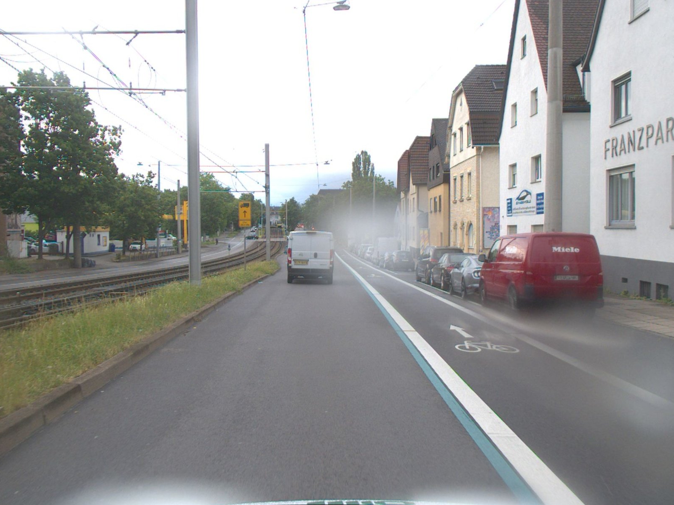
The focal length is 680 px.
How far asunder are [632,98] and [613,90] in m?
1.74

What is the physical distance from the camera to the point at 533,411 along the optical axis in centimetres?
646

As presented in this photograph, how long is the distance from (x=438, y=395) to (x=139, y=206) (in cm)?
7133

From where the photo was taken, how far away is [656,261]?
19656 millimetres

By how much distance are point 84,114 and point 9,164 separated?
701 centimetres

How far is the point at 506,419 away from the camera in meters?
6.30

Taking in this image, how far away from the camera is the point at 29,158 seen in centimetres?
5199

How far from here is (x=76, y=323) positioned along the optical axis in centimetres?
1043

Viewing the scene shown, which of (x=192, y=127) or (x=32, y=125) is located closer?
(x=192, y=127)

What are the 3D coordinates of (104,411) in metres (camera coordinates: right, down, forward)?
(-2.18, 1.43, 6.36)

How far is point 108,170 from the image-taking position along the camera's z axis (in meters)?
54.2

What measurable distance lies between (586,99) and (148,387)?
82.1 feet

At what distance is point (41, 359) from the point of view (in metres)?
8.16

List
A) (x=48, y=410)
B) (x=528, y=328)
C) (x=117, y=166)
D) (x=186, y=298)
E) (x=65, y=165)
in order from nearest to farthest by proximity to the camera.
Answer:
(x=48, y=410), (x=528, y=328), (x=186, y=298), (x=65, y=165), (x=117, y=166)

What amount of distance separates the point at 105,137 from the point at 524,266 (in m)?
52.0

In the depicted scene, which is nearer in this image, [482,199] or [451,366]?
[451,366]

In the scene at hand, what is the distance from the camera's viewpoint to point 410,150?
78241mm

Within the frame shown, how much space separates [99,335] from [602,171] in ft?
62.6

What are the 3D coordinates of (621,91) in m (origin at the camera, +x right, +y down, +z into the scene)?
(10.01, -5.42, 24.05)

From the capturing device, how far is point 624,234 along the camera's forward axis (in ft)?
71.3

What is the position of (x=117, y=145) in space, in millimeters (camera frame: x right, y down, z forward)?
(-19255, -8957, 59269)

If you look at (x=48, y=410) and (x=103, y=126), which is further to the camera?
(x=103, y=126)

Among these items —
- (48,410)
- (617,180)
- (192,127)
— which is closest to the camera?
(48,410)
